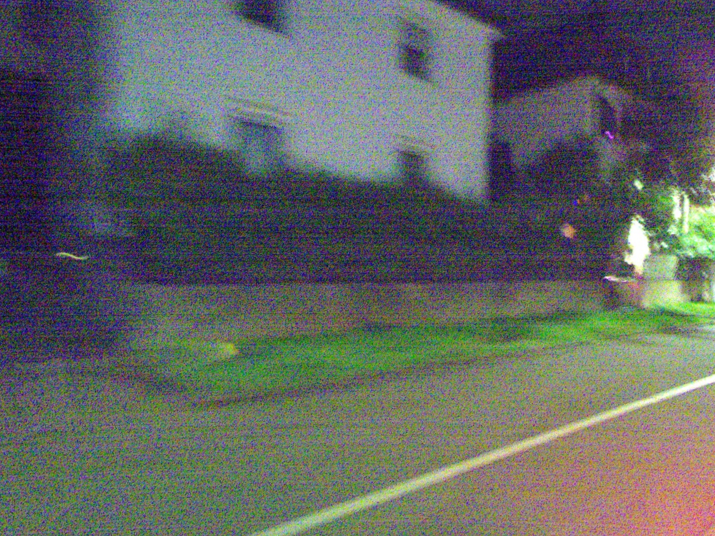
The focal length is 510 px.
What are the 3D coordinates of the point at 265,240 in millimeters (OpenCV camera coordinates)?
(-1406, -419, 8125)

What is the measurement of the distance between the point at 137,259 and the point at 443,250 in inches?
223

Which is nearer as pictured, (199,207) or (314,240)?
(199,207)

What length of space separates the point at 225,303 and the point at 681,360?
6.93 metres

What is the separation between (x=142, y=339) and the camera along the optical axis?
23.0 ft

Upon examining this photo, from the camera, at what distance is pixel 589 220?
12.7m

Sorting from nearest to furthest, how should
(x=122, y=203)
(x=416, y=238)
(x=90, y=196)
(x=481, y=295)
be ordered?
(x=122, y=203)
(x=90, y=196)
(x=416, y=238)
(x=481, y=295)

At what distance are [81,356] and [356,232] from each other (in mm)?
4413

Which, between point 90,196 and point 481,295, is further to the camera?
point 481,295

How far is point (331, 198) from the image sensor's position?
27.5 feet

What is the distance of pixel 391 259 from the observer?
31.2 ft

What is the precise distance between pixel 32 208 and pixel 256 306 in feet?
56.3

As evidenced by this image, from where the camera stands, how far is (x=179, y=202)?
278 inches

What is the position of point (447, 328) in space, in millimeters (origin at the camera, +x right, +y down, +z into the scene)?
(1642, 1058, 9208)

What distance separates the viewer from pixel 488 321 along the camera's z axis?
10.6 m

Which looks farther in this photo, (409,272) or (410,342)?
(409,272)

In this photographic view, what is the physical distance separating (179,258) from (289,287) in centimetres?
176

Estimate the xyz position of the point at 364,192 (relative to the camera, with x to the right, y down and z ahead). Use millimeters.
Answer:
(129, -1239, 8731)

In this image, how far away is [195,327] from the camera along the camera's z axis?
746cm

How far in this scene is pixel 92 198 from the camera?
7549mm

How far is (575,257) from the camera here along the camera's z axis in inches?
514

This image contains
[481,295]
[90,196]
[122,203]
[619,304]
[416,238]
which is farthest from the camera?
[619,304]

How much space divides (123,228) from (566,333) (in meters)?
7.57
